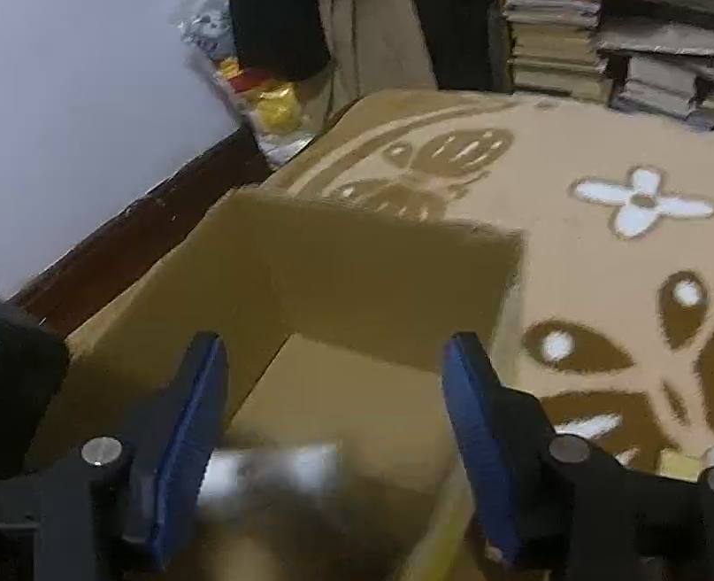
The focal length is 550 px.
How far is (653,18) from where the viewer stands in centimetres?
88.1

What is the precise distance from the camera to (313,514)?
250mm

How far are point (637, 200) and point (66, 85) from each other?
3.363 ft

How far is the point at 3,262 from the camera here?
0.961 m

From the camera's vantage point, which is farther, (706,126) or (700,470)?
(706,126)

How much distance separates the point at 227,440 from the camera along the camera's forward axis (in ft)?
0.940

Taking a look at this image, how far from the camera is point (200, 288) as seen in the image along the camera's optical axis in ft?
0.829

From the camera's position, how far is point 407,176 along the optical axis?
458mm

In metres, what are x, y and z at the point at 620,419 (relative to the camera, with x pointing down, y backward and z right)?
(0.070, -0.254, 0.135)

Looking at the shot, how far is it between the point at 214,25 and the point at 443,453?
1.020m

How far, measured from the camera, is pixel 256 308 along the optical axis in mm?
294

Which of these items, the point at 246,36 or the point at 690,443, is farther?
the point at 246,36

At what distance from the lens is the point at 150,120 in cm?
111.6

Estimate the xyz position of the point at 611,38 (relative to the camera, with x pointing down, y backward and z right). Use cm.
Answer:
(-47.8, -91.4, 51.5)

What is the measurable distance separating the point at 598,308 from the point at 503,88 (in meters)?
0.934

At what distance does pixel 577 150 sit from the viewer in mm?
429

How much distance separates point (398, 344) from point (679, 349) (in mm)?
161

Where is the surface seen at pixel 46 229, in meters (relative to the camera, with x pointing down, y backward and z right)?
(-0.108, -1.017, -0.655)

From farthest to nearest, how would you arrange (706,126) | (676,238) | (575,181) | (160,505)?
(706,126) → (575,181) → (676,238) → (160,505)

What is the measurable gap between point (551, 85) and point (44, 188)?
1.080m

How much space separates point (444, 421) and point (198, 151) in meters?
1.147

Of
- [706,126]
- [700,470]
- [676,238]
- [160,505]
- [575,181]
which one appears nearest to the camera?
[160,505]

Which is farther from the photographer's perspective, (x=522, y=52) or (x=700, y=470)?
(x=522, y=52)
